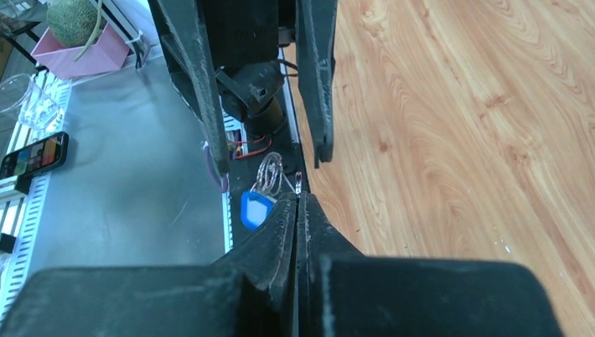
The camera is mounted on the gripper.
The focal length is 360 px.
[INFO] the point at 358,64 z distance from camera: 595 millimetres
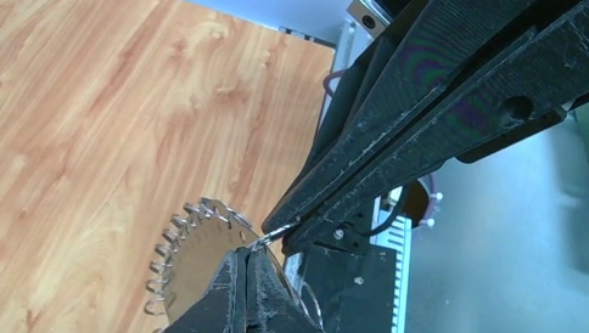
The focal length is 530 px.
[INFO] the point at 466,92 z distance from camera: 146 millimetres
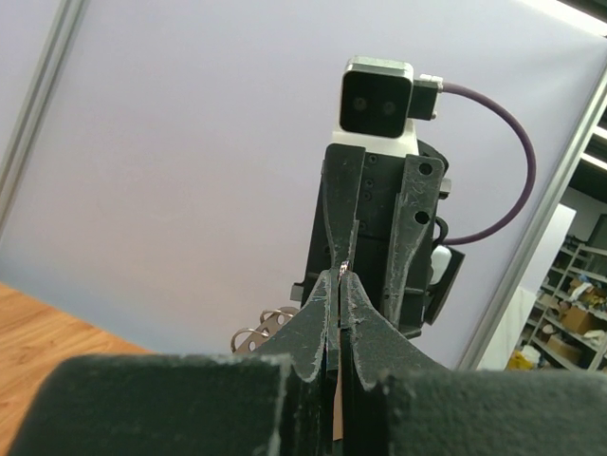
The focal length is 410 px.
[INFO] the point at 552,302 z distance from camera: 5712 millimetres
